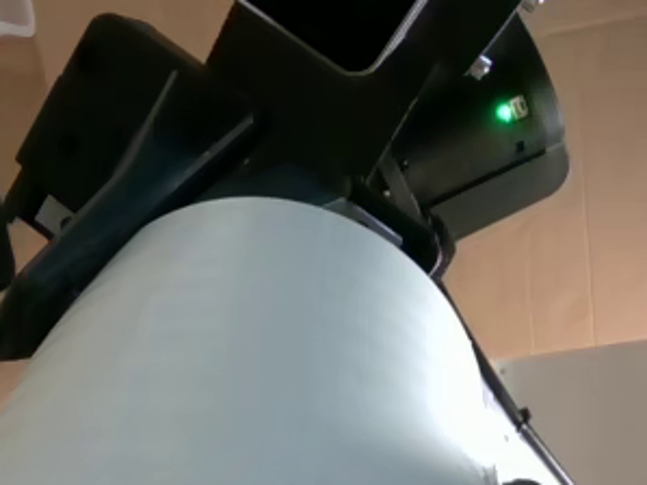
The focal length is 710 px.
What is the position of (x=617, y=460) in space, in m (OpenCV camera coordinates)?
(1.325, 0.997, 3.373)

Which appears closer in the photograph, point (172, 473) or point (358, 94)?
point (172, 473)

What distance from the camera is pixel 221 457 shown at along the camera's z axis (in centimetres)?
6.8

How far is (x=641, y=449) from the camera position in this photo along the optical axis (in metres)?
3.37

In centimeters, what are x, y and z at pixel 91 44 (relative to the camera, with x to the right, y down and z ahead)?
(-5.4, -4.6, 16.0)

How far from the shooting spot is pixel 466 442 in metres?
0.09

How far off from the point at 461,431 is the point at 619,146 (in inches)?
34.53

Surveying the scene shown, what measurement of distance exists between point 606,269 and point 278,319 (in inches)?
35.79

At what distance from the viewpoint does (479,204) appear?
24.4 cm

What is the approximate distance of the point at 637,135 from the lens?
0.89 metres

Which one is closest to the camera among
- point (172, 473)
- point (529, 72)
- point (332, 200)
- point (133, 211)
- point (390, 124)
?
point (172, 473)

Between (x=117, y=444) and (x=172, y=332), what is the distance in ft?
0.06

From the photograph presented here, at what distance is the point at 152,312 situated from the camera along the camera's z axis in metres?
0.09

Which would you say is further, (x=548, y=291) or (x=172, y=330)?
(x=548, y=291)

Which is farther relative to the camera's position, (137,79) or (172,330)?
(137,79)

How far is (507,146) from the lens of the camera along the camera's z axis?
8.86 inches

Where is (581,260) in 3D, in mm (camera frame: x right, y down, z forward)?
(314, 24, 924)

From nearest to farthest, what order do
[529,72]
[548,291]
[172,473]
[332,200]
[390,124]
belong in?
[172,473]
[332,200]
[390,124]
[529,72]
[548,291]

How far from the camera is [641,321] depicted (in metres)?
0.94

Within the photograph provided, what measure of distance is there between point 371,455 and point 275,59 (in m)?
0.12

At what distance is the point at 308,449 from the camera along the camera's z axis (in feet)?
0.24

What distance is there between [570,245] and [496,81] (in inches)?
29.28

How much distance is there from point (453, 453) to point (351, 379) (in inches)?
0.64
